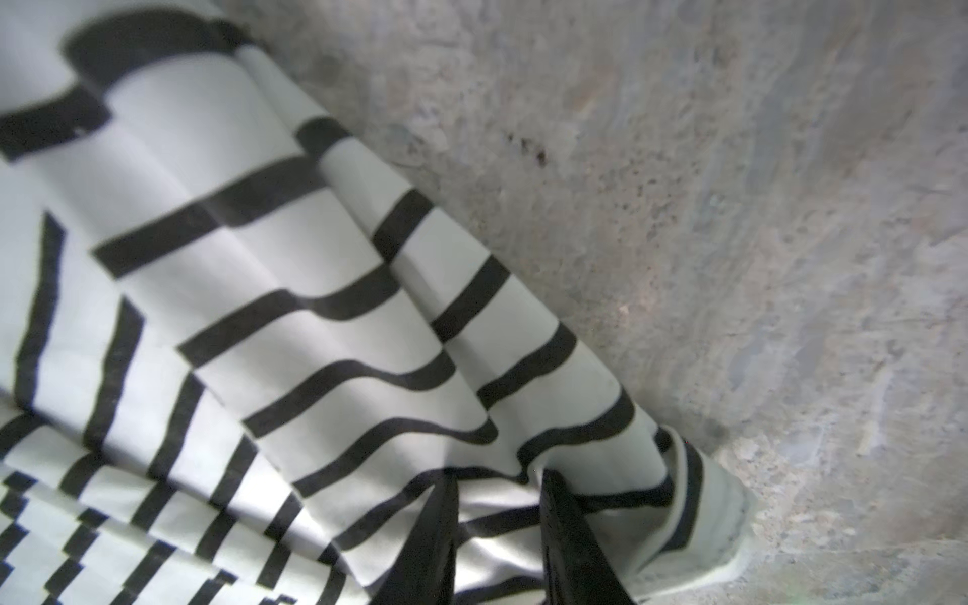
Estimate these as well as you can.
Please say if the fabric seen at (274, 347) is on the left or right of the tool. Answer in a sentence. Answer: For alignment with the fabric seen at (274, 347), the direction of travel is left.
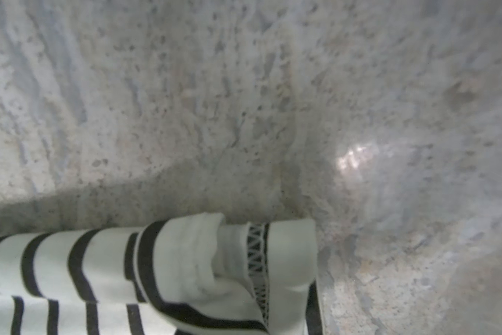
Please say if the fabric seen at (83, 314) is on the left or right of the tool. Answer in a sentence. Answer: For alignment with the fabric seen at (83, 314), the direction of travel is left.
